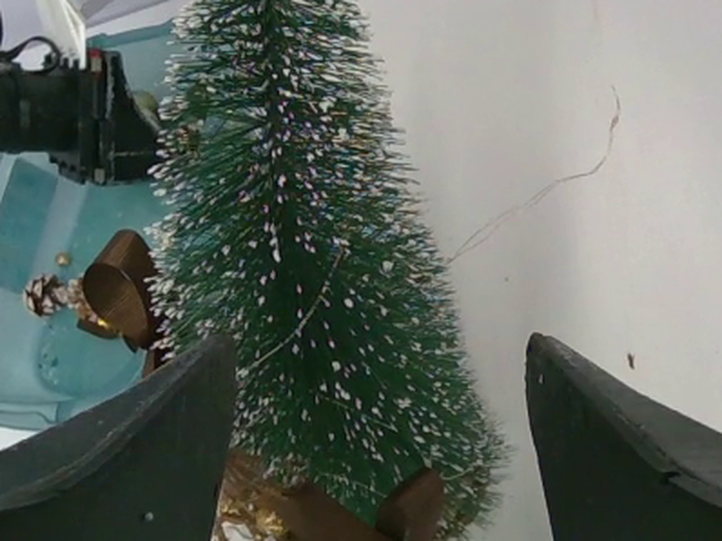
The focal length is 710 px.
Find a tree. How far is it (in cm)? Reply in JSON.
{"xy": [296, 247], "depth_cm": 18.8}
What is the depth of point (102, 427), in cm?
9.4
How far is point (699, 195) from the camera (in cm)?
48.1
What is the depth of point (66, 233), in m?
0.694
